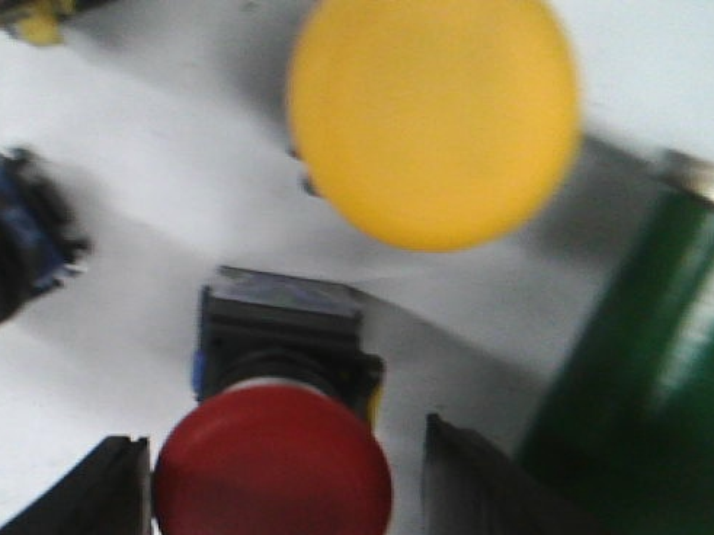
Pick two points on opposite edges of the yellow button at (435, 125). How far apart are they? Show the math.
Real span ≈ 3.8 cm
Endpoints: (291, 125), (578, 125)
Span in pixels = 578 − 291 = 287 px
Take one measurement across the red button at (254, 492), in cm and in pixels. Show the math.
Real span ≈ 3.8 cm
Endpoints: (154, 492), (390, 492)
Span in pixels = 390 − 154 = 236 px
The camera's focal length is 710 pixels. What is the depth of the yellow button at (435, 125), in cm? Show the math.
Distance = focal length × real span ÷ span in pixels = 710 × 3.8 ÷ 287 = 9.4 cm
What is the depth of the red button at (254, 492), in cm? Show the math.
Distance = focal length × real span ÷ span in pixels = 710 × 3.8 ÷ 236 = 11.4 cm
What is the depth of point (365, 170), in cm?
9.6
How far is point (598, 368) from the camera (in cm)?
11.9
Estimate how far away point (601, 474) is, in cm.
11.9
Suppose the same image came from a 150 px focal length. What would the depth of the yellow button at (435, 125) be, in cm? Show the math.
Distance = focal length × real span ÷ span in pixels = 150 × 3.8 ÷ 287 = 2.0 cm
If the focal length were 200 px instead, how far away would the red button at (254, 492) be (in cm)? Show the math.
Distance = focal length × real span ÷ span in pixels = 200 × 3.8 ÷ 236 = 3.2 cm
